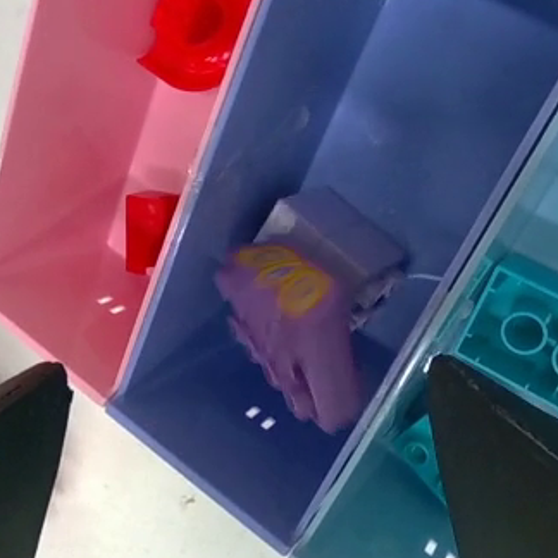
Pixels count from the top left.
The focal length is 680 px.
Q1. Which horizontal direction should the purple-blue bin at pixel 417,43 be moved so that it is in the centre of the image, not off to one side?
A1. left

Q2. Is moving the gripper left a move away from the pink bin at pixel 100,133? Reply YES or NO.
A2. NO

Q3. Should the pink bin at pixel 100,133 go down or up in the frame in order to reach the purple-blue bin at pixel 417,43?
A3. up

